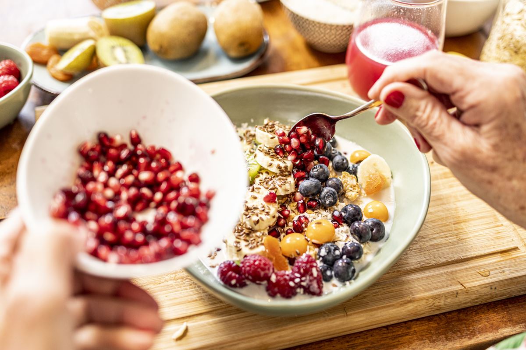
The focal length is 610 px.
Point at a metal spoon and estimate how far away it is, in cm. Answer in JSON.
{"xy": [329, 121], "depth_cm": 45.1}
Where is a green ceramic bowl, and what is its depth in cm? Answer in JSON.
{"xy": [357, 133], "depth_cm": 48.0}
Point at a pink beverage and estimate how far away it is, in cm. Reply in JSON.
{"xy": [383, 49], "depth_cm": 47.1}
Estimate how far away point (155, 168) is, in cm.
35.8
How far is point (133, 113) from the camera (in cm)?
37.1
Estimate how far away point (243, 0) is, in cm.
54.8
